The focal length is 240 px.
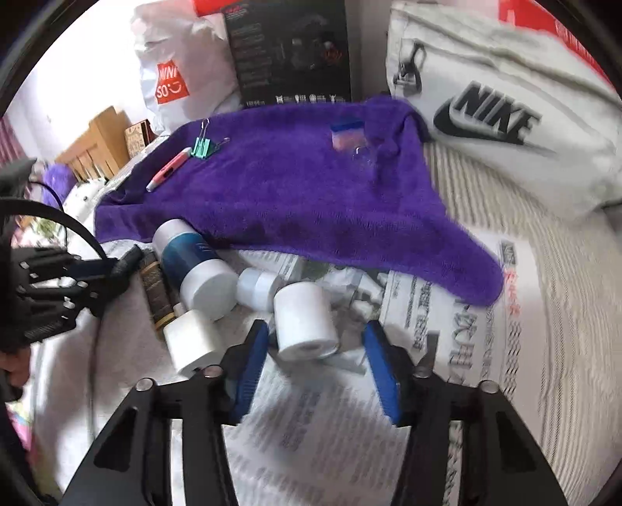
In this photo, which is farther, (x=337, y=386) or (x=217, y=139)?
(x=217, y=139)

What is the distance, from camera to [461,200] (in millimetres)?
179

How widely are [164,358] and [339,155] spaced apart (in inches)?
9.05

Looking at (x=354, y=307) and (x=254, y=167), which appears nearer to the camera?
(x=354, y=307)

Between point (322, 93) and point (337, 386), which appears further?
point (322, 93)

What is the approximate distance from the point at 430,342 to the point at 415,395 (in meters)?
0.057

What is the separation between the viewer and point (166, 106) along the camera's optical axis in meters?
0.314

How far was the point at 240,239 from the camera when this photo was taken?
15.5 centimetres

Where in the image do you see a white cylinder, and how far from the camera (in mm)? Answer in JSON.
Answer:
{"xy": [302, 315], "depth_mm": 108}

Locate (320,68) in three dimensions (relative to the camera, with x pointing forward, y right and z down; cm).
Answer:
(28.2, 0.7, -30.6)

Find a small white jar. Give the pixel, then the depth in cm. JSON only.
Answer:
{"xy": [259, 290], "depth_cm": 12.5}

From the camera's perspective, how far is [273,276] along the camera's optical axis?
12.7 cm

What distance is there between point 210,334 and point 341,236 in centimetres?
8.7

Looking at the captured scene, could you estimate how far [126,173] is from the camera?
1.058 ft

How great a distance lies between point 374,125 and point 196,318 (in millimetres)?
260

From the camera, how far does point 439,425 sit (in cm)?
5.0

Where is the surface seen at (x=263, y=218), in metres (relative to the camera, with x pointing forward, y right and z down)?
(0.137, -0.031, -0.027)

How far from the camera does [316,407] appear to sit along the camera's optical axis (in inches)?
4.06

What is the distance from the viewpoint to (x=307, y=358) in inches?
4.52
